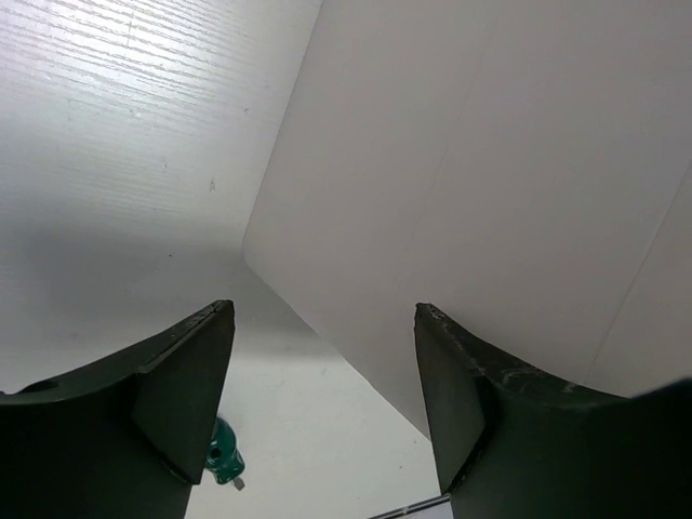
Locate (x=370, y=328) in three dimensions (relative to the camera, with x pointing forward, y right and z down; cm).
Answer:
(17.9, 1.4, 2.7)

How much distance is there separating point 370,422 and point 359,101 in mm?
332

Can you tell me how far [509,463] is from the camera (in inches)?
2.61

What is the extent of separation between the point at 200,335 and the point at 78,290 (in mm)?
179

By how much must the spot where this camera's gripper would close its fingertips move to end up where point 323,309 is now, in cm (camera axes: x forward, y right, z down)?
(5.8, -0.1, 0.6)

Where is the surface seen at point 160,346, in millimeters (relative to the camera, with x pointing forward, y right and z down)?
(100, -42, 20)

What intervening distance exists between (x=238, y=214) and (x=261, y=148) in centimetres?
4.6

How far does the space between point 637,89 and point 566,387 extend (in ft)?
0.280

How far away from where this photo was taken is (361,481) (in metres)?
0.460

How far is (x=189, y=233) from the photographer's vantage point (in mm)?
274

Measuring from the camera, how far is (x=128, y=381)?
0.079 m

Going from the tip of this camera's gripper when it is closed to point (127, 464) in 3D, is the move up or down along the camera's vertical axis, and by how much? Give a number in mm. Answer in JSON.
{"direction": "down", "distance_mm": 20}

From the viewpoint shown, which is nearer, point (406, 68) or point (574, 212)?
point (574, 212)

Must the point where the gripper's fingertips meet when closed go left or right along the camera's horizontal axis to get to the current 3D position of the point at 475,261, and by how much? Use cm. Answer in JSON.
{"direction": "right", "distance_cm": 5.1}

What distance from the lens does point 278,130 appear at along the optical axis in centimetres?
28.2

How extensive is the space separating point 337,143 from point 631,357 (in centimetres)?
15.9

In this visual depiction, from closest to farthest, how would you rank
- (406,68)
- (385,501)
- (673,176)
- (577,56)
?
(673,176), (577,56), (406,68), (385,501)

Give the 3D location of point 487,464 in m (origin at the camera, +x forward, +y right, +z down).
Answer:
(0.077, 0.027, 0.037)

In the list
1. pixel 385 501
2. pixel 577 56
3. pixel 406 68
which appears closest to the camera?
pixel 577 56

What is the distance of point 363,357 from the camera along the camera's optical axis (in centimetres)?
18.2

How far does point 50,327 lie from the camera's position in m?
0.250

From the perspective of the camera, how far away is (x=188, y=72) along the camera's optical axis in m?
0.243

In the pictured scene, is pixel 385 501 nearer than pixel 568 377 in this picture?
No

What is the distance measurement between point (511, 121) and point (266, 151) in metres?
0.182

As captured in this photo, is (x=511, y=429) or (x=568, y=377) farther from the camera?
(x=568, y=377)

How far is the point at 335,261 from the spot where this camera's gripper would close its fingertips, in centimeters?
5.7

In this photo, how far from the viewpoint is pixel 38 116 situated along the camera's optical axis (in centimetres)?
21.5
